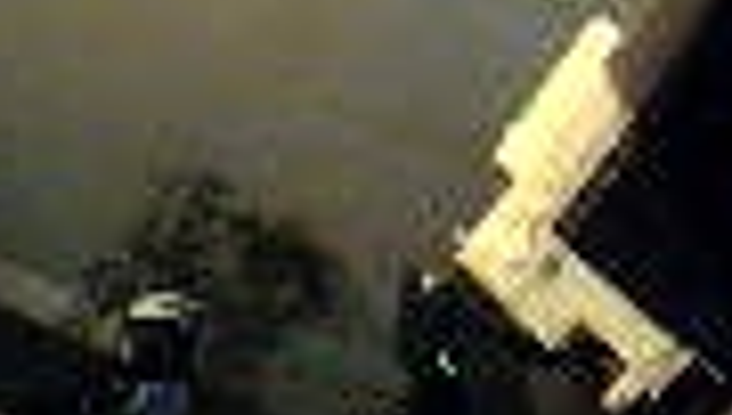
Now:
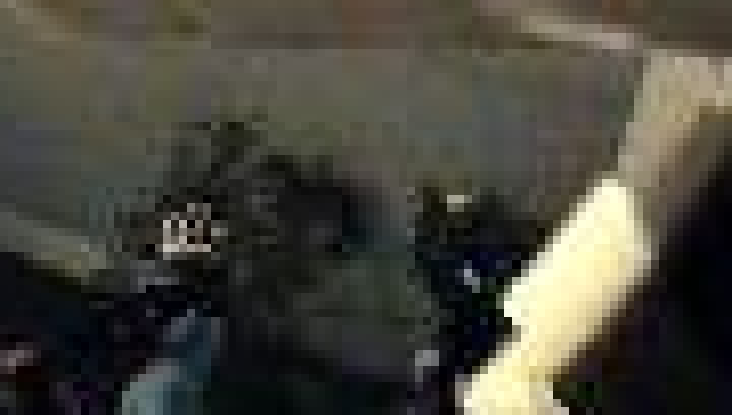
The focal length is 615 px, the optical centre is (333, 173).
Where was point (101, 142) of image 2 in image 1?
[70, 186]
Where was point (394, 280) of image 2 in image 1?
[361, 348]
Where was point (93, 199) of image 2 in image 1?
[61, 246]
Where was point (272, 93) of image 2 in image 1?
[243, 160]
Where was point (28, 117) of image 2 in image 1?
out of view
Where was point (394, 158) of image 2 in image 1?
[357, 222]
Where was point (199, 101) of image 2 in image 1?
[171, 159]
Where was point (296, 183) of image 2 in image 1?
[264, 243]
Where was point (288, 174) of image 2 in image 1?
[256, 235]
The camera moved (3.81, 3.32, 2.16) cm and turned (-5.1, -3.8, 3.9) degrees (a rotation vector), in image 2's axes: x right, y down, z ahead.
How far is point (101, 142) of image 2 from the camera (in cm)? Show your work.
Same point in image 1: (70, 186)
Lens distortion: too large to triangulate
Estimated depth ≈ 233.9 cm
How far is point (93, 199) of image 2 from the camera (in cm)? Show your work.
Same point in image 1: (61, 246)
Lens distortion: too large to triangulate
Estimated depth ≈ 251.8 cm
